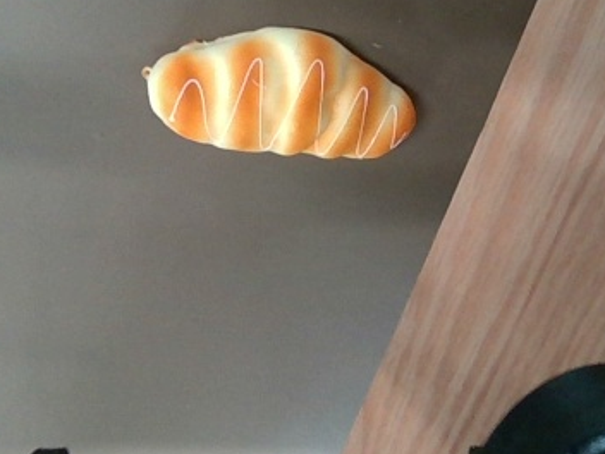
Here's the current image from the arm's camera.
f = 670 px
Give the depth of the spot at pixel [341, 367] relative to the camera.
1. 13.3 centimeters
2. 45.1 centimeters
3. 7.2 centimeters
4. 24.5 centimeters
2.
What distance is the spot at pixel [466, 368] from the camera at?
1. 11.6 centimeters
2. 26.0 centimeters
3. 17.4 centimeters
3.
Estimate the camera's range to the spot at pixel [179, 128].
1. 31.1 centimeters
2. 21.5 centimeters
1.
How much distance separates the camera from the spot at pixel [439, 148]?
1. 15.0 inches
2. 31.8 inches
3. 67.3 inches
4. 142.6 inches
1.
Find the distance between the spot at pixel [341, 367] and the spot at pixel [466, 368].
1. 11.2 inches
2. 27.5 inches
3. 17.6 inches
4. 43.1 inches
1.
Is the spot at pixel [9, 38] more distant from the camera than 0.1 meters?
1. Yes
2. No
1.
